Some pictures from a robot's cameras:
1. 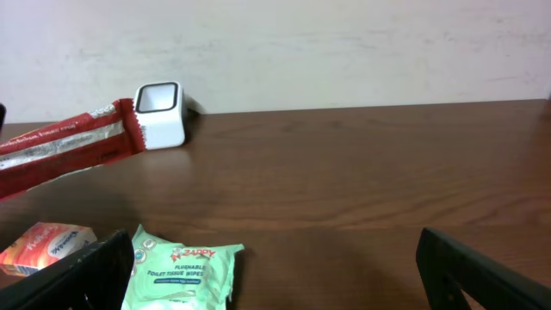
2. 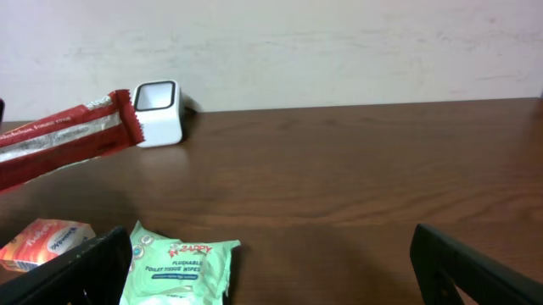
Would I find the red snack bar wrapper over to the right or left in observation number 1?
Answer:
left
